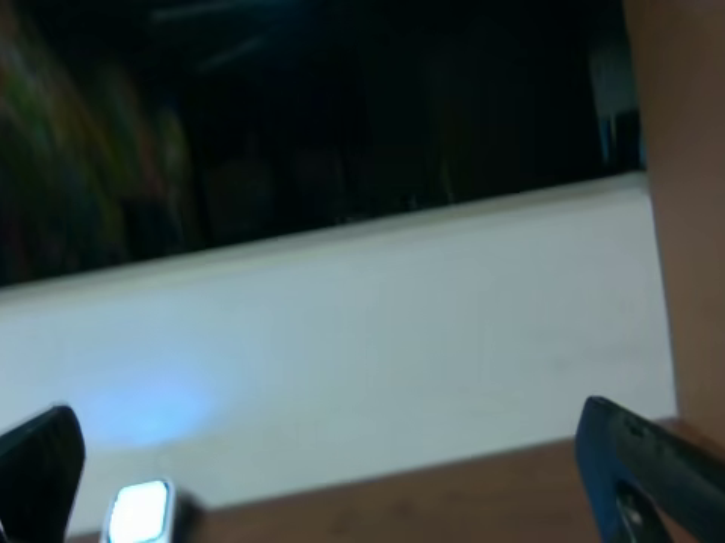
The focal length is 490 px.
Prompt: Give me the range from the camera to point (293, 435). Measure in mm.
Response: roughly 716mm

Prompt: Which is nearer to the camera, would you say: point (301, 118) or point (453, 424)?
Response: point (301, 118)

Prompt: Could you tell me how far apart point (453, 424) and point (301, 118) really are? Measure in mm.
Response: roughly 496mm

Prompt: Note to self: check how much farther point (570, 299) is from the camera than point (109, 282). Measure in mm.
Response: roughly 102mm

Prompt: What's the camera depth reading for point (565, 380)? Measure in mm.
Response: roughly 764mm

